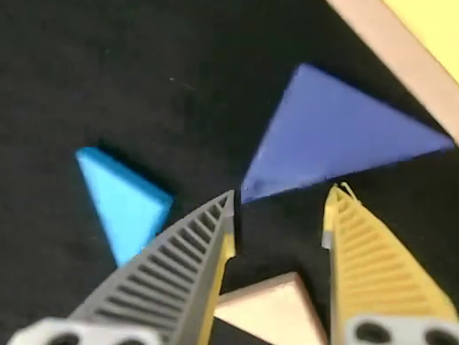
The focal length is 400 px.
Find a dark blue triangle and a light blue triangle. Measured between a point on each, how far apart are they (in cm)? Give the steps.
Dark blue triangle: at (341, 134), depth ≈ 12.3 cm
Light blue triangle: at (123, 197), depth ≈ 13.3 cm
Difference across the image ≈ 7.2 cm
Depth difference = 13.3 − 12.3 = 1.0 cm
Straight-line distance = √(difference across the image² + depth difference²) = √(7.2² + 1.0²) = 7.3 cm
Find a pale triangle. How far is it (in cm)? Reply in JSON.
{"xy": [269, 317], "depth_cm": 13.4}
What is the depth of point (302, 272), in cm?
13.6
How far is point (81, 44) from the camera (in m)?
0.13
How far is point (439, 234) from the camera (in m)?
0.12
